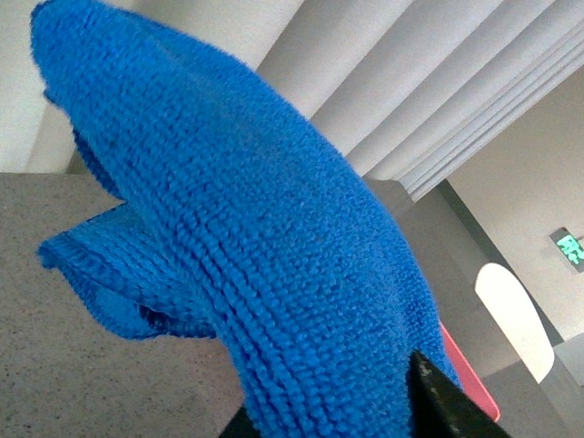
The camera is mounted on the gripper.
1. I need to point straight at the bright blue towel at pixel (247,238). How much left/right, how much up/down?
Left 1.9 cm and up 3.5 cm
